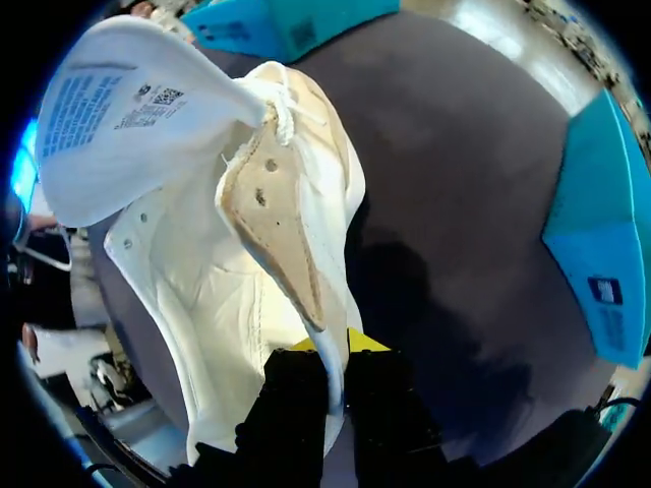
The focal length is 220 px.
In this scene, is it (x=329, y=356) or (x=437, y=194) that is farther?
(x=437, y=194)

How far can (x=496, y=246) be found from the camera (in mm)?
177

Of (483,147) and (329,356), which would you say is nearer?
(329,356)

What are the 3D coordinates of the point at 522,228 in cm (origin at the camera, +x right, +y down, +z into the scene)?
(20.3, -2.4, 17.3)

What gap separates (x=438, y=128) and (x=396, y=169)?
7.7 cm

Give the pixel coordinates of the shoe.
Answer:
[234, 305]

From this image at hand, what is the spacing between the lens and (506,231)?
17.6 centimetres

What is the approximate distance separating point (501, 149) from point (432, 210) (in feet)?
0.435

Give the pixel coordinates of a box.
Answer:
(600, 245)

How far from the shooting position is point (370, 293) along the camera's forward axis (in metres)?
0.193

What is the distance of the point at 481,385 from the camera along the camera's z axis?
0.551 ft

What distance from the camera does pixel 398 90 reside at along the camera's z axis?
0.654ft

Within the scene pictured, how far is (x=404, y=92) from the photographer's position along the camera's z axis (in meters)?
0.198

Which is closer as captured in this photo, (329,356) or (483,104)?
(329,356)

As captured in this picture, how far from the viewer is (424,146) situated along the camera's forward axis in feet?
0.632

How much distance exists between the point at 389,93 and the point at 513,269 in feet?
0.806

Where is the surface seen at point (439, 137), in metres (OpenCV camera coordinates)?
(0.108, -0.122, 0.191)

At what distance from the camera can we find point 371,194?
197mm

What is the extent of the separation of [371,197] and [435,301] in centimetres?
11.6
